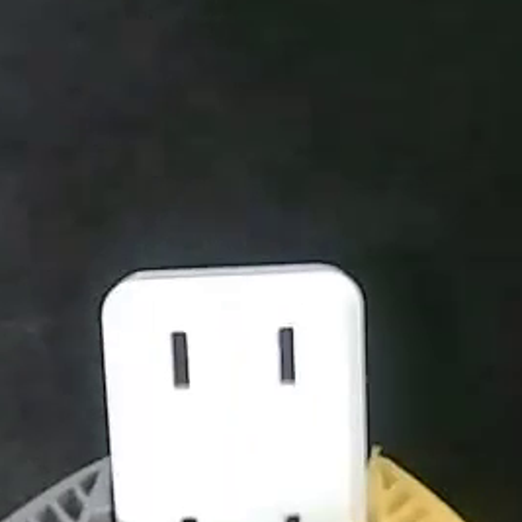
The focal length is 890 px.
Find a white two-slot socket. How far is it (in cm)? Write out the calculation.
Position in the image: (235, 364)
Opposite edges: (113, 493), (363, 485)
Apparent size = sqrt((363 - 113)^2 + (493 - 485)^2) = 250 px
Physical size: about 3.1 cm
Distance from the camera = focal length * physical size / apparent size = 890 * 3.1 / 250 = 11.0 cm
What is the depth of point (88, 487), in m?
0.121
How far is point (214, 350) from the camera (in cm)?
10.7
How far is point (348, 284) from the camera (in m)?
0.104
